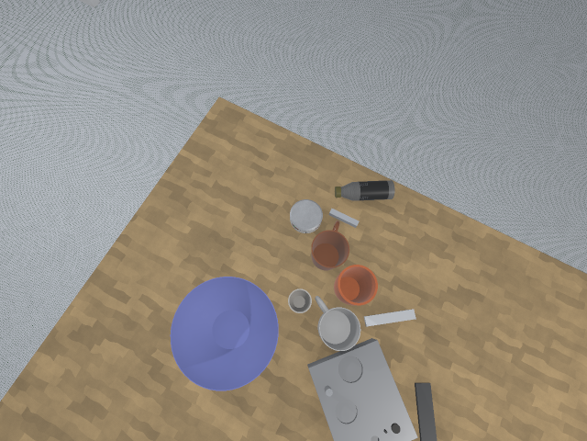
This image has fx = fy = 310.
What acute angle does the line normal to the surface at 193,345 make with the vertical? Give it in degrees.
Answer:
44
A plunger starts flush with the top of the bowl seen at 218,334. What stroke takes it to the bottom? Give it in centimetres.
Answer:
7.5
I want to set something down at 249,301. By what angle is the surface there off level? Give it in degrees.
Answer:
43
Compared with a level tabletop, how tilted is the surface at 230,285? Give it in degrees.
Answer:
50
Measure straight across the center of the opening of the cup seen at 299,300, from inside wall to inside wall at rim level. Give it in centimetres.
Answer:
4.9
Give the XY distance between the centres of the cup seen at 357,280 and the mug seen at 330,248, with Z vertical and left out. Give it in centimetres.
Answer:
9.7
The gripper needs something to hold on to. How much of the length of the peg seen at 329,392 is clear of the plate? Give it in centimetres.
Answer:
2.9
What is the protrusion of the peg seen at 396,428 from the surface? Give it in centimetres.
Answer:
0.7
